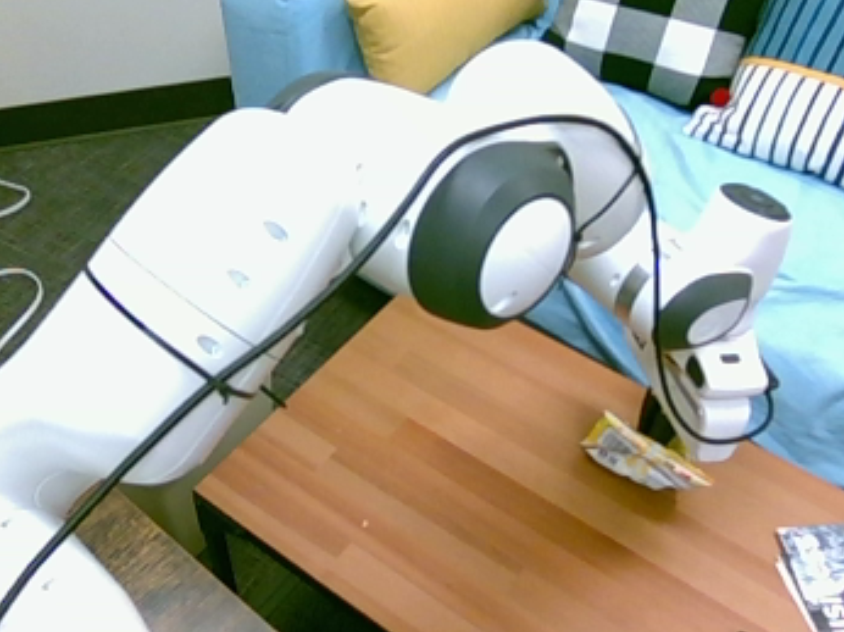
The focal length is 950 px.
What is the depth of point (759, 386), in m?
0.891
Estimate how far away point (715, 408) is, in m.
0.899
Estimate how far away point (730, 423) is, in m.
0.904
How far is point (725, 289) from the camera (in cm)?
81.0
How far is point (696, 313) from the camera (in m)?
0.806
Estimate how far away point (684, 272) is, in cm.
80.9
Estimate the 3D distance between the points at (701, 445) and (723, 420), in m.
0.034
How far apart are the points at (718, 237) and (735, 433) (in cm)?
20.7
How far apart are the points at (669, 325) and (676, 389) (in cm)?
17.9
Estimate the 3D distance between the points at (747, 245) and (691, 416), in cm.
19.7
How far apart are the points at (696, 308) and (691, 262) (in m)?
0.041
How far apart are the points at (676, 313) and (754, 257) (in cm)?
9.7
